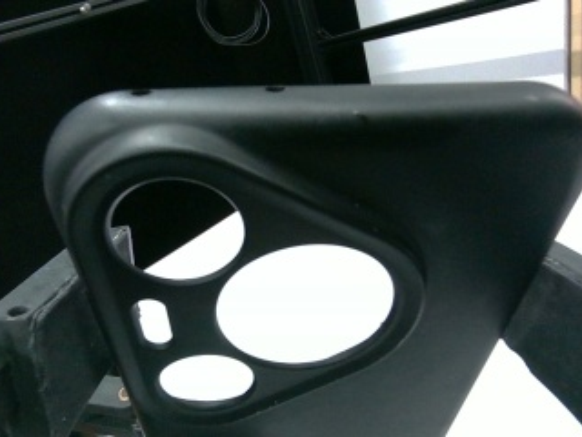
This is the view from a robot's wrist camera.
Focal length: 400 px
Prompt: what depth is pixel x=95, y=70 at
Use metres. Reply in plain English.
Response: It's about 1.156 metres away.

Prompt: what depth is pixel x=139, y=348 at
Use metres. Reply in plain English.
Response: It's about 0.070 metres away.

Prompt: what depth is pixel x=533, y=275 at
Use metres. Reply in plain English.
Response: It's about 0.075 metres away.

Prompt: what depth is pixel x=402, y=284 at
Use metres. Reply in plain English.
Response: It's about 0.068 metres away.

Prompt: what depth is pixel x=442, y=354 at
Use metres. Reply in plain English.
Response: It's about 0.081 metres away.

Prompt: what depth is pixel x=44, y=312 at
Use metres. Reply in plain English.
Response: It's about 0.059 metres away.

